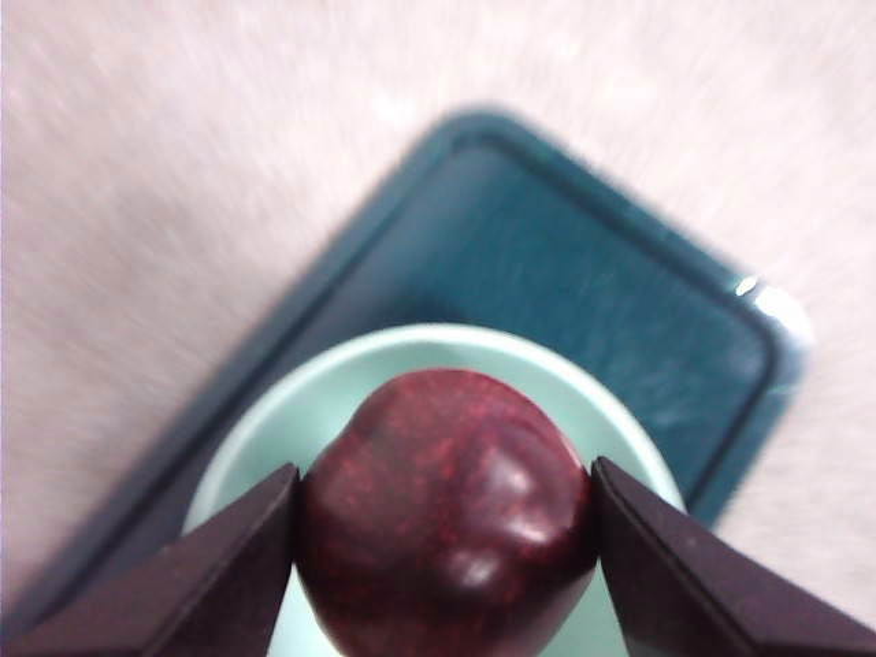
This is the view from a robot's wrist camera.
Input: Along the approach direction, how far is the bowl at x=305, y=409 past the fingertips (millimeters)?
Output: About 43mm.
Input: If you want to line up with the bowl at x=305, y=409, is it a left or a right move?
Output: Left.
